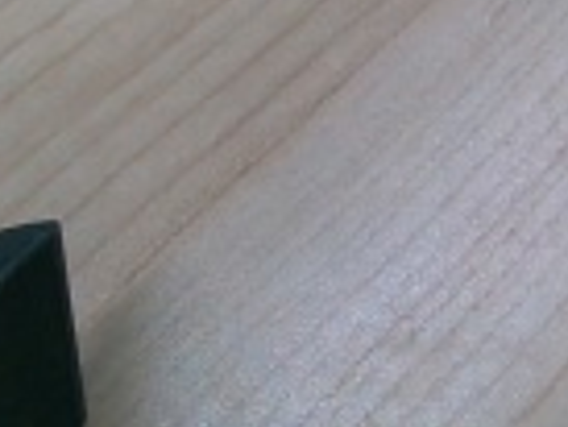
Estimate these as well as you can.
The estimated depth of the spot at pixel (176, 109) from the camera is 14 centimeters.
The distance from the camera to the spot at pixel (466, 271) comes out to 12 centimeters.
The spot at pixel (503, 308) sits 12 centimeters from the camera.
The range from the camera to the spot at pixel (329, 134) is 13 centimeters.
